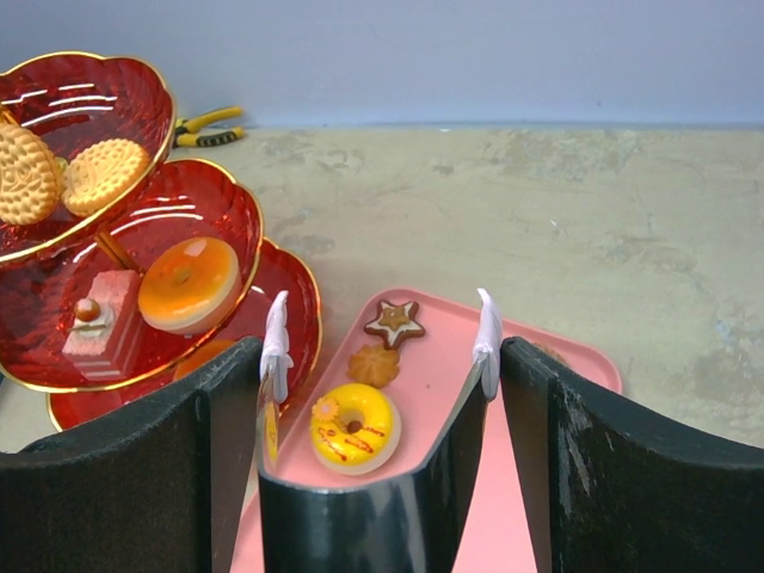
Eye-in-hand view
To push the round yellow biscuit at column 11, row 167 away from the yellow doughnut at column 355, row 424, which side of the round yellow biscuit does my hand go on, left or right, from the camera's view?
[A] left
[B] right
Answer: [B]
Sweeping sideways from the photo's centre, which direction gets you to the edge without ever passing the round yellow biscuit, left or right?
[A] right
[B] left
Answer: [A]
Dragging both straight at the camera, does the yellow doughnut reach it before the round yellow biscuit?
[A] no
[B] yes
Answer: [A]
